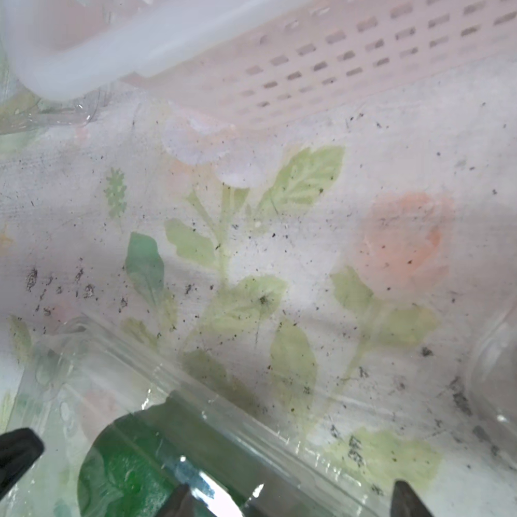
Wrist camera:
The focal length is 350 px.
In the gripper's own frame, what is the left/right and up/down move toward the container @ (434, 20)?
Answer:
It's 2.0 inches right and 4.5 inches up.
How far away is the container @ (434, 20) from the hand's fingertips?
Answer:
I estimate 6.1 inches.
